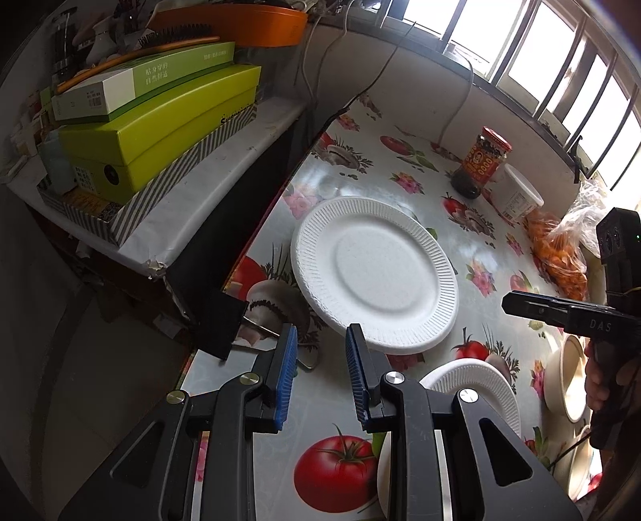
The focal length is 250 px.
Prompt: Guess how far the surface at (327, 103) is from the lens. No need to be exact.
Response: 46 cm

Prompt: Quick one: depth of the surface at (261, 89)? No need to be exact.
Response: 39 cm

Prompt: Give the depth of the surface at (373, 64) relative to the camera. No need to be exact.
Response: 37 cm

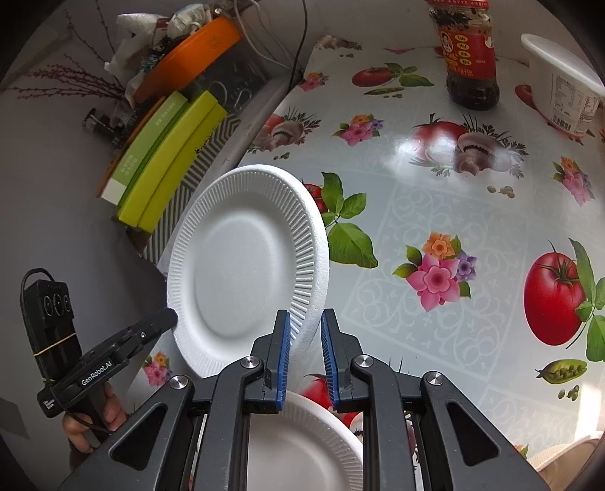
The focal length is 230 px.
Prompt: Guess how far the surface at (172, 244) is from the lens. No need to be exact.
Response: 36 cm

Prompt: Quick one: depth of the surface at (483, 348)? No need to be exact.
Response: 11 cm

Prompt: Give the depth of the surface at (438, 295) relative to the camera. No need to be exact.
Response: 14 cm

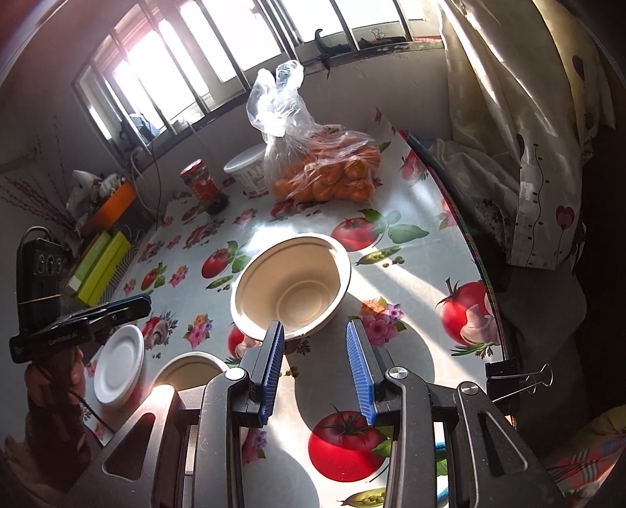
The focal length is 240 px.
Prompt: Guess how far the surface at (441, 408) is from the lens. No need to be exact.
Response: 6 cm

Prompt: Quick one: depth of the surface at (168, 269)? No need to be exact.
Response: 48 cm

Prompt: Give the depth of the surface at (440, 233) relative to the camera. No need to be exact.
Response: 26 cm

